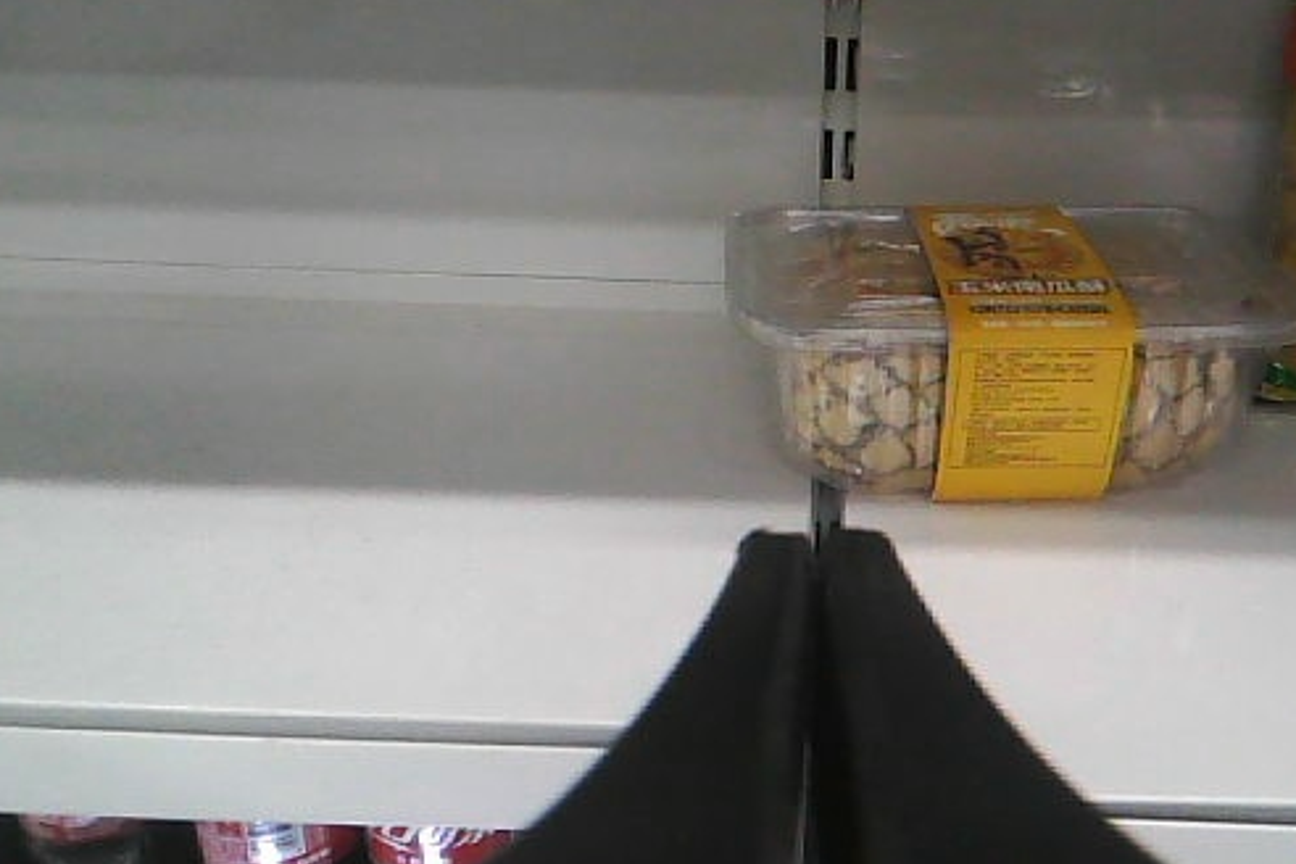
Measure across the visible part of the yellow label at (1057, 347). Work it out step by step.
Physical size ≈ 7.3 cm
Edge pixels: (948, 356), (1134, 341)
Size in pixels = √((1134 - 948)² + (356 - 341)²) = 187 px
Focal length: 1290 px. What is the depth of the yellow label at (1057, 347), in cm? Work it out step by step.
Depth = focal length · physical size / size in pixels = 1290 · 7.3 / 187 = 50.4 cm
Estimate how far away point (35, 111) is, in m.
0.709
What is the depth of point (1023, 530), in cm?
52.7
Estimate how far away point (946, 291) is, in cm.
52.6
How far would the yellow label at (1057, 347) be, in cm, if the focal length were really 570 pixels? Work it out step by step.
Depth = focal length · physical size / size in pixels = 570 · 7.3 / 187 = 22.3 cm
